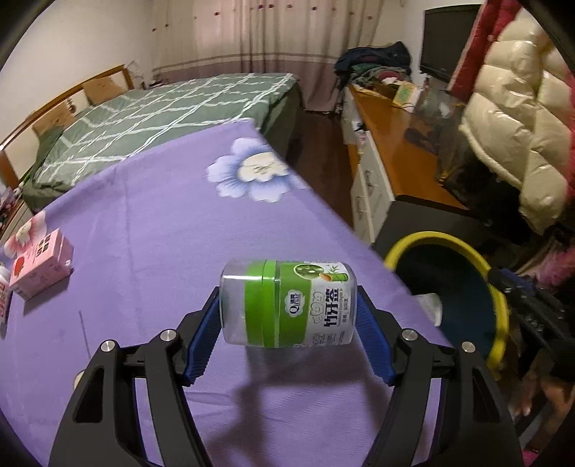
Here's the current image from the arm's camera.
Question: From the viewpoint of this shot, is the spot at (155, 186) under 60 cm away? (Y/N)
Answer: Y

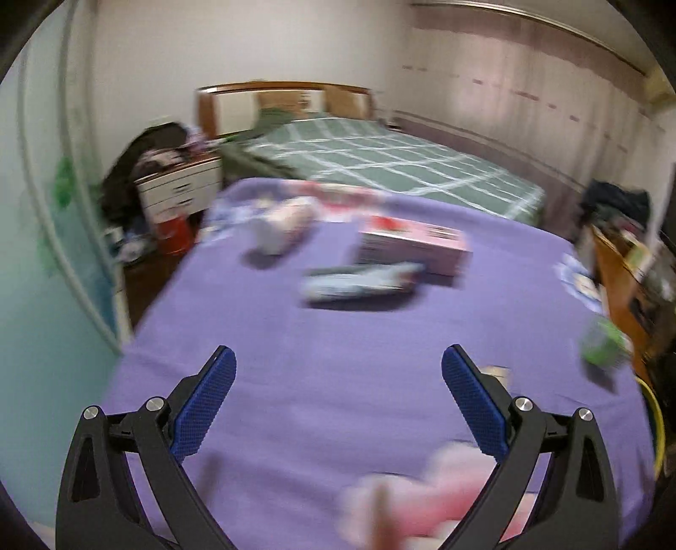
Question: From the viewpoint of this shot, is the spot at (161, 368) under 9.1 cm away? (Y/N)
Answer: N

